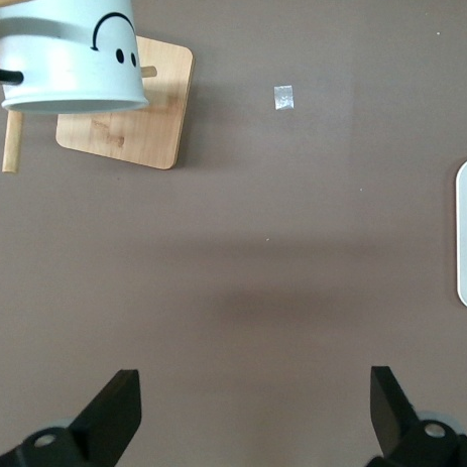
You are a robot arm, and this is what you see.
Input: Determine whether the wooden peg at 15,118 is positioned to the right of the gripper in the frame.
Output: No.
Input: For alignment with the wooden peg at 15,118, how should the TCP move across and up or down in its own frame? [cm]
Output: It's 18.8 centimeters left and 13.3 centimeters up in the gripper's frame.
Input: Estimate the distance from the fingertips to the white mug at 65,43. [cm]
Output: About 22.4 centimeters straight-line.
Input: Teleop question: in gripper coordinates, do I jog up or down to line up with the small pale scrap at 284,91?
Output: It's up in the gripper's frame.
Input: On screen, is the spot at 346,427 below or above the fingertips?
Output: The spot at 346,427 appears below the fingertips in the picture.
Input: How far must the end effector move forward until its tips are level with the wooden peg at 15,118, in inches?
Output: 5.3 inches along the approach axis.
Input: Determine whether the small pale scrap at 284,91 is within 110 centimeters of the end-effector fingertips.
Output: Yes.
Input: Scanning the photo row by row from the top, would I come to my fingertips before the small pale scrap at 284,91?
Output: No.
